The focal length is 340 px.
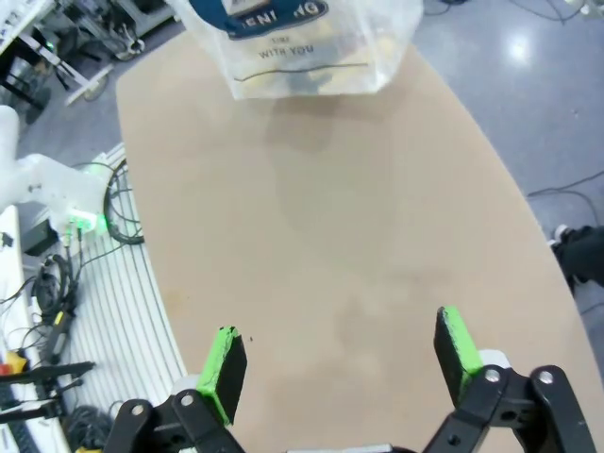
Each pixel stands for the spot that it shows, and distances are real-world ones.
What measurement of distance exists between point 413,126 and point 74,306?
91.8 cm

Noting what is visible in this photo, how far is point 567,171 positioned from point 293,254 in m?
1.45

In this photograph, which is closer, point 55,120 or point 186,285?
point 186,285

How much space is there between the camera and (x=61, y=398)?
0.71 m

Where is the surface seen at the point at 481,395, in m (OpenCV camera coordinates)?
(0.046, 0.042, 0.072)

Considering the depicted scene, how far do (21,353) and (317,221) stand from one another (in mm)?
949

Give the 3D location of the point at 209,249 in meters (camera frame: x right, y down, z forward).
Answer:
(-0.151, 0.026, 0.542)

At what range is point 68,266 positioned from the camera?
78.5 cm

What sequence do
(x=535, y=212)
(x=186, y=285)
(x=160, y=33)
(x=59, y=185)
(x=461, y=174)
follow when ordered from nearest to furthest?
1. (x=461, y=174)
2. (x=186, y=285)
3. (x=59, y=185)
4. (x=535, y=212)
5. (x=160, y=33)

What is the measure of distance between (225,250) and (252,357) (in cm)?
17.2

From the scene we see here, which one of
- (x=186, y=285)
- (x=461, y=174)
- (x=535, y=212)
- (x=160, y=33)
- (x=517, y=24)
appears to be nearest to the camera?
(x=461, y=174)

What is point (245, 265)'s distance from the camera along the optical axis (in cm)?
52.1

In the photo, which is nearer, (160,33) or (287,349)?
(287,349)

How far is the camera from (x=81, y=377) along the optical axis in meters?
0.73

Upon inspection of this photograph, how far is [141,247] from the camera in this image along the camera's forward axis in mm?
753

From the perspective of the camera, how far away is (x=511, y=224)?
0.43m

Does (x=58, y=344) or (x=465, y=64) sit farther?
(x=465, y=64)

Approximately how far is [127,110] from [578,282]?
1.72 m

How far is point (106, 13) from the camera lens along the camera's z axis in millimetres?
1864

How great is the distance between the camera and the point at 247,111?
584 millimetres

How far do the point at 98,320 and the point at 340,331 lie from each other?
64.6 cm

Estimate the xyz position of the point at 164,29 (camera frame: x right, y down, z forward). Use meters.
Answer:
(-1.036, -1.529, 2.105)

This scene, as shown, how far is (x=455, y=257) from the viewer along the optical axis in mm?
447
